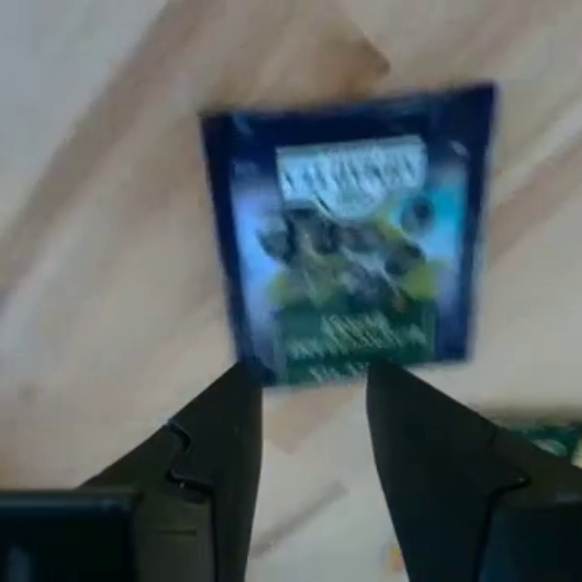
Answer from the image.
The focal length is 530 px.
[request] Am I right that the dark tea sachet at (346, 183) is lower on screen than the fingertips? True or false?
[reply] False.
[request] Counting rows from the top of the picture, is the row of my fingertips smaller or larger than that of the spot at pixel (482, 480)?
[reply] The row number is smaller for the fingertips.
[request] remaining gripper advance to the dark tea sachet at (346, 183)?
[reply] I'd say 2.6 cm.
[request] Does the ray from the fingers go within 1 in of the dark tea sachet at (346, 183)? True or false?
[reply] False
